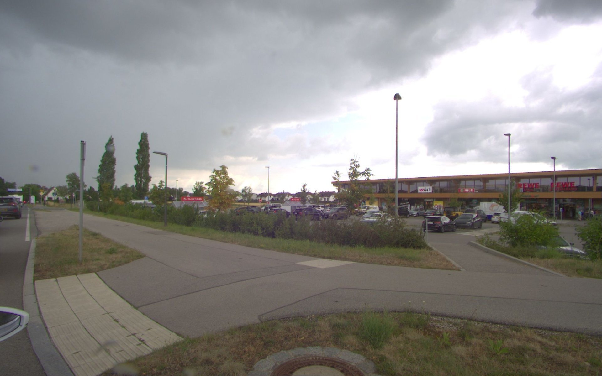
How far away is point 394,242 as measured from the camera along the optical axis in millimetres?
10788

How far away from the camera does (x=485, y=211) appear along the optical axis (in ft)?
154

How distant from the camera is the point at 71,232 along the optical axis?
12.7 meters

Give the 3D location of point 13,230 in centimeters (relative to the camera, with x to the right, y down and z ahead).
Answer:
(-1295, 158, 1385)

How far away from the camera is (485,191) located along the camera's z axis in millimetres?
65043

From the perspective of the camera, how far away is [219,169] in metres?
24.7

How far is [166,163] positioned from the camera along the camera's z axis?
17117 mm

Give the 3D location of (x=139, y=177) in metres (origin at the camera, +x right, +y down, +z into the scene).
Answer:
(-38.26, -3.74, 72.58)

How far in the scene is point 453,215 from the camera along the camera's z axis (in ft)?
144

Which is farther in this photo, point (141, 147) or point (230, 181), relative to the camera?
point (141, 147)

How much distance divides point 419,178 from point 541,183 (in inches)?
907

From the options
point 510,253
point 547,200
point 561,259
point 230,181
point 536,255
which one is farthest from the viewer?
point 547,200

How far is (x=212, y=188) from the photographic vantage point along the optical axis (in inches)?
962

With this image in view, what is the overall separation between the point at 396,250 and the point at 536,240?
6.09 m

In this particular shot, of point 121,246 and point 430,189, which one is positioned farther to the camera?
point 430,189

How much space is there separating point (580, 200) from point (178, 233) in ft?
209

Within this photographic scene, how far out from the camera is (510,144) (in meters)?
26.7

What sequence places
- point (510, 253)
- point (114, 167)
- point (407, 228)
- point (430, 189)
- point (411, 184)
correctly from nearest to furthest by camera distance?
point (510, 253) < point (407, 228) < point (430, 189) < point (114, 167) < point (411, 184)

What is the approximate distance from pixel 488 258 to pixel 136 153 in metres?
79.2

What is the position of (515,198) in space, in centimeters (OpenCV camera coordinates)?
(1869, 37, 2685)

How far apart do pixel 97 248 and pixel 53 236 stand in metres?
4.75

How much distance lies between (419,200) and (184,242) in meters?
72.7

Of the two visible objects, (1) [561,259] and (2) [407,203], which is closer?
(1) [561,259]
